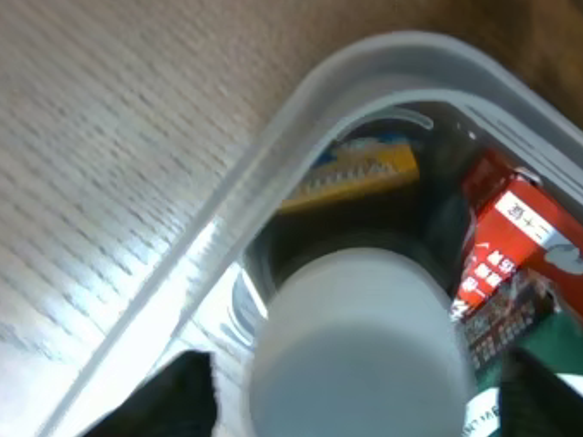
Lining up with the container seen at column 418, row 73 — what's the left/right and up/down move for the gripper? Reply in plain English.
Just 1.0 inches right and 1.0 inches up.
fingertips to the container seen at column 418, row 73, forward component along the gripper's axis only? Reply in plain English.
The container seen at column 418, row 73 is 3.9 inches ahead.
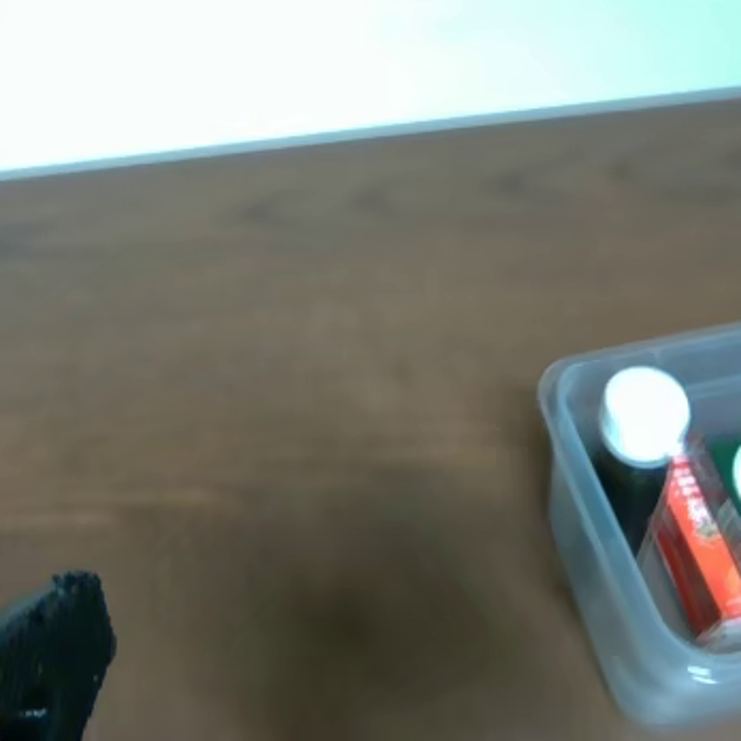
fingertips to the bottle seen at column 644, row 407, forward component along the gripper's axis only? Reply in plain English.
The bottle seen at column 644, row 407 is 5.7 inches ahead.
